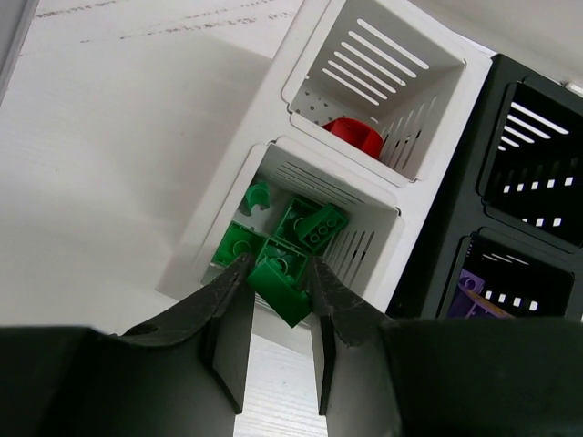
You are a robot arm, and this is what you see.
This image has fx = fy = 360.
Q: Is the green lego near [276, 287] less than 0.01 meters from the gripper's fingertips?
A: No.
